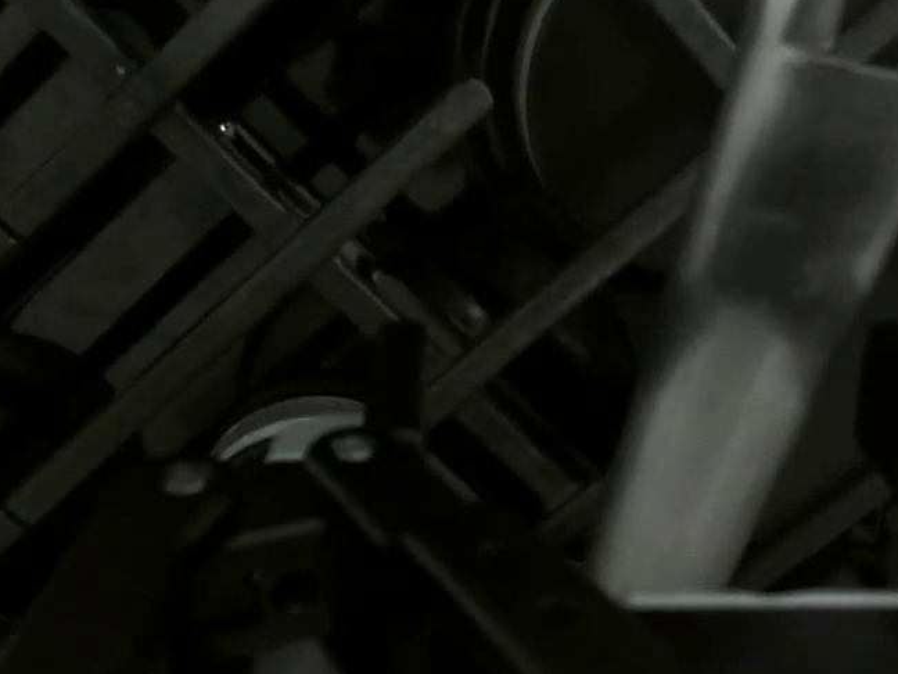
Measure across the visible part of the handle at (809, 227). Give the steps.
Real size ≈ 2.7 cm
Opposite edges: (701, 175), (883, 263)
Size in pixels = √((883 − 701)² + (263 − 175)²) = 202 px
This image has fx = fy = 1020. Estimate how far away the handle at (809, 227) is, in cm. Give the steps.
Distance = focal length × real size / size in pixels = 1020 × 2.7 / 202 = 13.6 cm
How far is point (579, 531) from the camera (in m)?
0.270
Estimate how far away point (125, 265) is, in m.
0.280
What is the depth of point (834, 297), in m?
0.141
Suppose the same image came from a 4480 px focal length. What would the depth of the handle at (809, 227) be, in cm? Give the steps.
Distance = focal length × real size / size in pixels = 4480 × 2.7 / 202 = 59.9 cm
